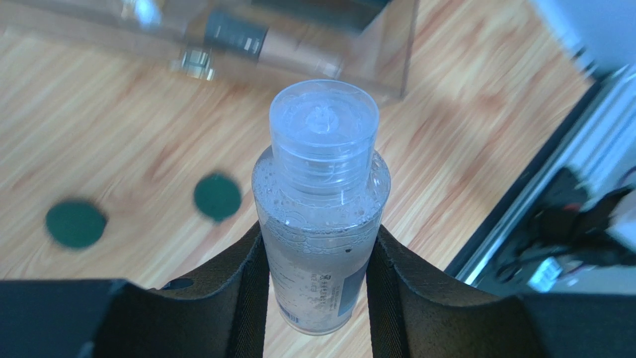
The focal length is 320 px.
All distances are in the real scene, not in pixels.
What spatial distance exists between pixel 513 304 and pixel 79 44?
0.428 m

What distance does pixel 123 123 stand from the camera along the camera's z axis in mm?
342

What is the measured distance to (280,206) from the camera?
88mm

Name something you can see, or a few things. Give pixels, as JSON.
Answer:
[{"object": "clear bottle", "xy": [321, 216]}]

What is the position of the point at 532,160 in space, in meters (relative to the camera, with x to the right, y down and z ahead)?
(0.317, -0.033, 0.483)

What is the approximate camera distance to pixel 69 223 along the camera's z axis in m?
0.330

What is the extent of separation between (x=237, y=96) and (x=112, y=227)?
0.197 m

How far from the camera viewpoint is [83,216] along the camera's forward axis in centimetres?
33.3

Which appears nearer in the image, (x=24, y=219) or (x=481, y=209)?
(x=24, y=219)

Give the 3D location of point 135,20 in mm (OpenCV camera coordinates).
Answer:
(-199, -172, 340)

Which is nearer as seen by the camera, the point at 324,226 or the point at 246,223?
the point at 324,226

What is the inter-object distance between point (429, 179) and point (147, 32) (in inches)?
15.02

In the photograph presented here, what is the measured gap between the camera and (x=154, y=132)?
350 mm

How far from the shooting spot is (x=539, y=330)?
0.116ft

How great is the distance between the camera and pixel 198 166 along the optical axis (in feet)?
1.191

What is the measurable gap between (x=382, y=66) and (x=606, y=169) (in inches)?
16.26

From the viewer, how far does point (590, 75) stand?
0.515 meters

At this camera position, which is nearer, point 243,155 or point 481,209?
point 243,155
